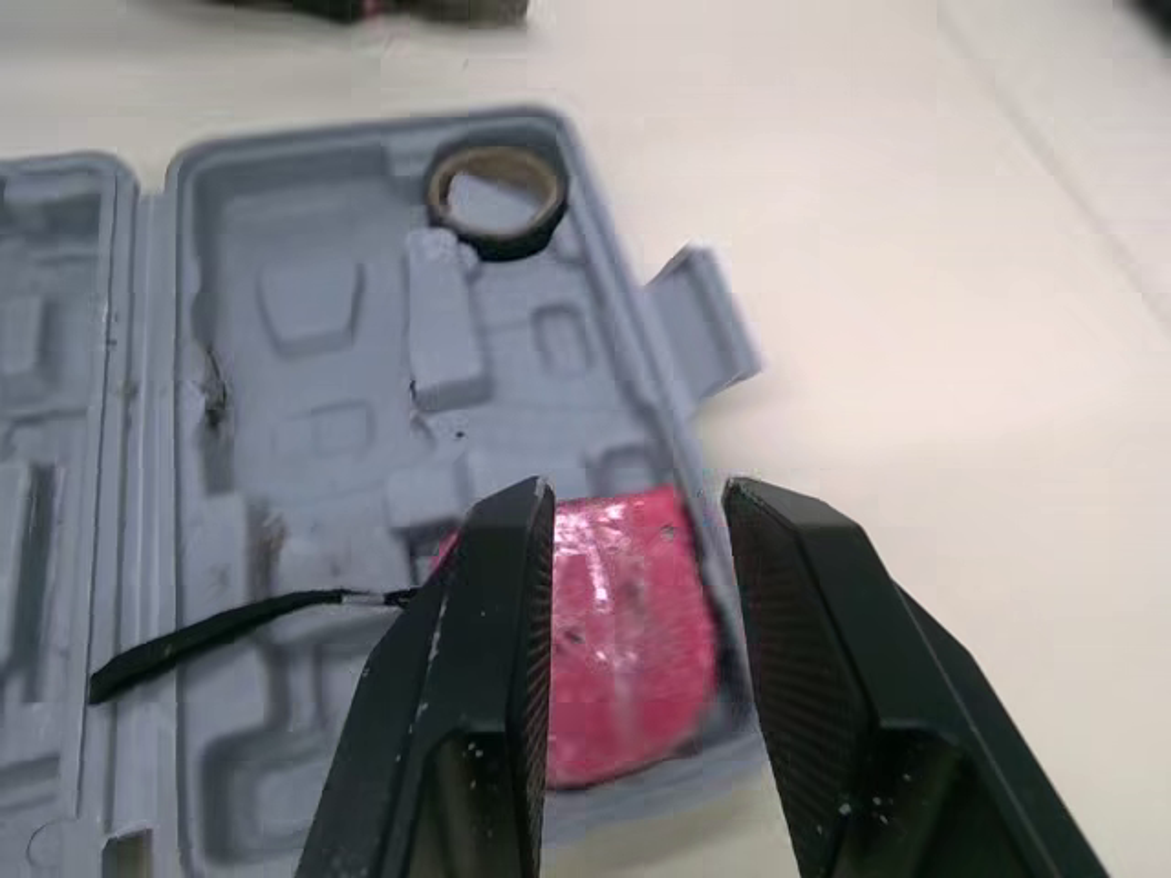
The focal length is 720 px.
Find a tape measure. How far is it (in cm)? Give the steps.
Location: (623, 622)
Endpoints: (630, 772), (638, 493)
Span in the image = sqrt((638 - 630)^2 + (772 - 493)^2) = 279 px
Real span ≈ 5.8 cm
Distance from the camera = focal length * real span / span in the image = 720 * 5.8 / 279 = 15.0 cm
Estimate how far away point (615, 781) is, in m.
0.136
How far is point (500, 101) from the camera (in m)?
0.257
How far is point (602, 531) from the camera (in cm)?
15.7
